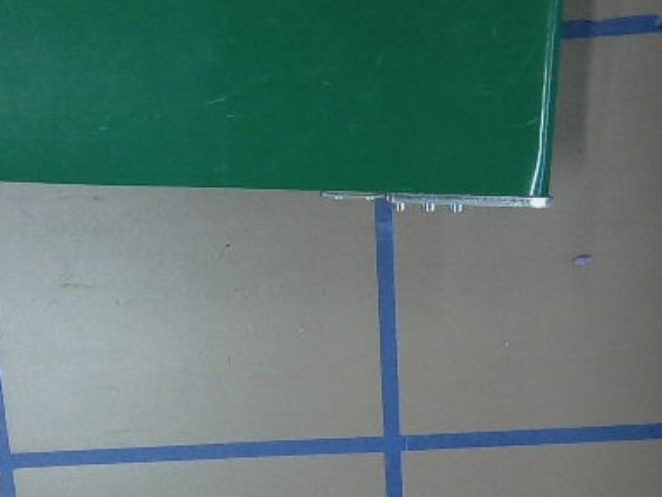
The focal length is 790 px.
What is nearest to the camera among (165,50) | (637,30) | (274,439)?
(165,50)

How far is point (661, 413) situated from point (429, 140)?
242 mm

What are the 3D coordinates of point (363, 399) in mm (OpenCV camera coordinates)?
(20, 93, 492)

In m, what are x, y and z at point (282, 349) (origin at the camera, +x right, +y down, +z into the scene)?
(-0.030, 0.062, 0.485)

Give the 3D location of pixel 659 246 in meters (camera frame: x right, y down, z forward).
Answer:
(0.192, -0.001, 0.476)

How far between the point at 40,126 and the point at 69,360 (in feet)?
0.539

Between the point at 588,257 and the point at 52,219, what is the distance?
12.55 inches

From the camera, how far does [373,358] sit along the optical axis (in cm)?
48.7

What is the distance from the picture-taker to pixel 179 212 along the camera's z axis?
0.467 m

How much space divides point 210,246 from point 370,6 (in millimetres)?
173

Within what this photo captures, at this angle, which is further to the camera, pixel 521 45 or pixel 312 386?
pixel 312 386

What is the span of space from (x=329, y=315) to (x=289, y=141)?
0.133 metres

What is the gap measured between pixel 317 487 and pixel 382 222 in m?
0.174

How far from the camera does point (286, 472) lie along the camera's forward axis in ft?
1.643

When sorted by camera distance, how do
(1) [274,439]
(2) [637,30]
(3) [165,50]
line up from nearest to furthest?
(3) [165,50]
(2) [637,30]
(1) [274,439]

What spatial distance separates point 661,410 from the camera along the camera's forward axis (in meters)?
0.496

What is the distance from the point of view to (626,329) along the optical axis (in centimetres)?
48.6

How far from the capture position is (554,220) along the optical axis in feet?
1.550

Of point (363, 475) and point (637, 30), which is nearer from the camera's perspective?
point (637, 30)

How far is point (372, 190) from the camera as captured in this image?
1.282 ft

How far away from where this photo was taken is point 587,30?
1.480ft

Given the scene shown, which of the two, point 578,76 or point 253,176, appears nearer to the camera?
point 253,176

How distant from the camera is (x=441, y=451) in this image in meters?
0.499
